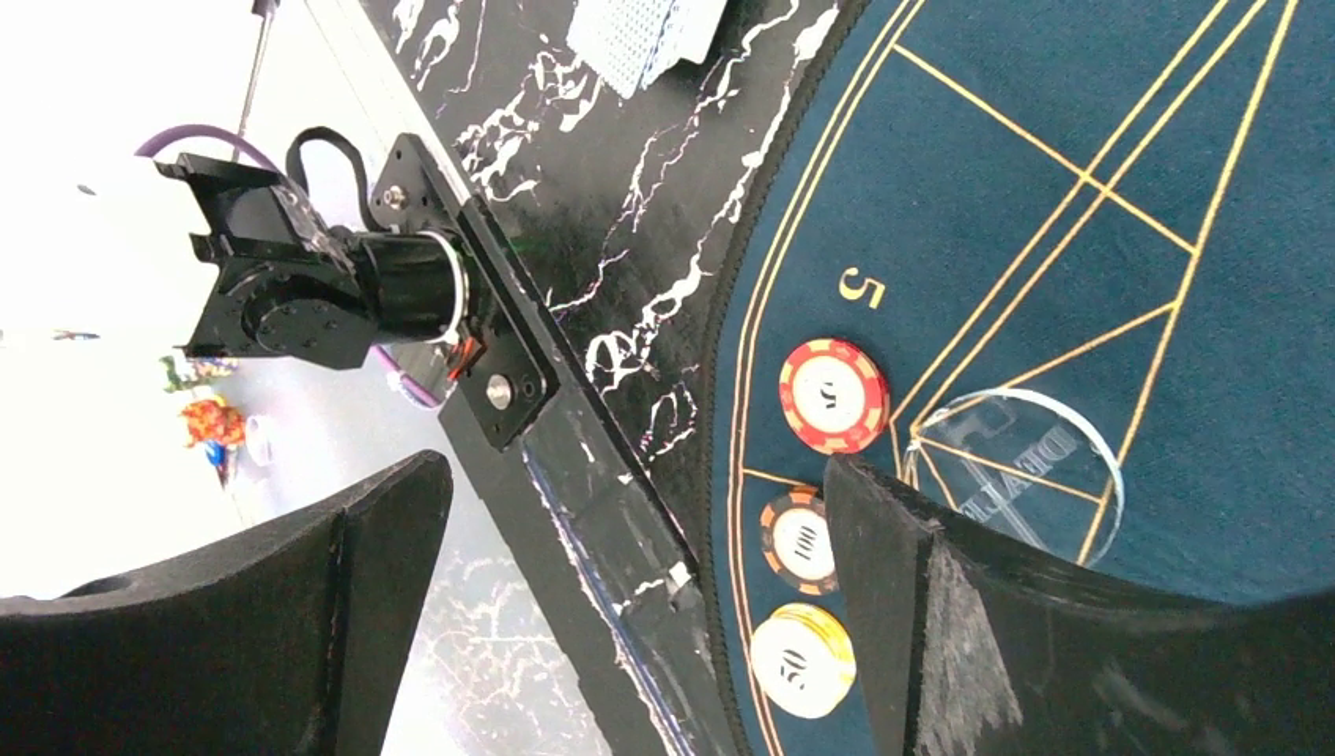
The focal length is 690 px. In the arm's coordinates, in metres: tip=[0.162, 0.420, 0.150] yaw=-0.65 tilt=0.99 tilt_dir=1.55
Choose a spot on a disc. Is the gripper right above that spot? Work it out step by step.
Disc: at (832, 381)
Where the gripper would land: (865, 403)
Offset right in the image ≈ -0.013 m
Offset up in the image ≈ 0.007 m
Image right, in the arm's axes = (cos(yaw), sin(yaw)) = (cos(-0.65), sin(-0.65)) = (0.796, -0.605)
Image up, in the arm's axes = (-sin(yaw), cos(yaw)) = (0.605, 0.796)
Move = offset right * image right + offset up * image up = -0.013 * (0.796, -0.605) + 0.007 * (0.605, 0.796) = (-0.006, 0.013) m
New position = tip + move = (0.162, 0.420) + (-0.006, 0.013) = (0.156, 0.433) m
Length of the move = sqrt((-0.006)^2 + 0.013^2) = 0.014 m
Lined up (within 0.02 m)? 0.014 < 0.02, so yes
